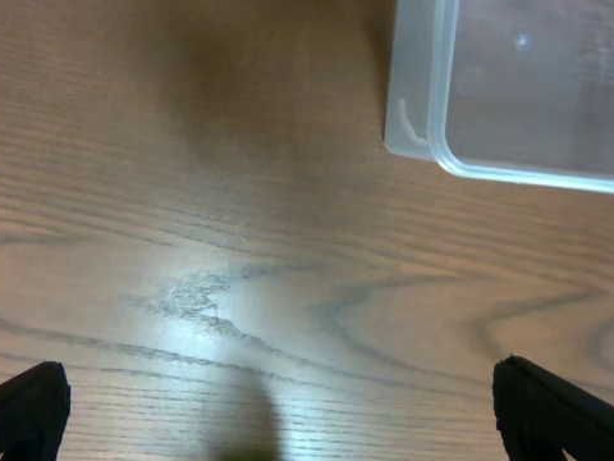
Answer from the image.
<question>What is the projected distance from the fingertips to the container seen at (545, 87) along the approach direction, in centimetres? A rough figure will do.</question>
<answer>About 22 cm.</answer>
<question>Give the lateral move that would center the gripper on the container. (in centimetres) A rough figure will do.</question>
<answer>17 cm to the right.</answer>
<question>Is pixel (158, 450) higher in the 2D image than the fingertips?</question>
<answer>No.</answer>
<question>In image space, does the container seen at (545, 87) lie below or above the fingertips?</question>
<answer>Above.</answer>
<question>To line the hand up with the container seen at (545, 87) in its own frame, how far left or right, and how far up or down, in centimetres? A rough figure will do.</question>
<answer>17 cm to the right, 4 cm up.</answer>
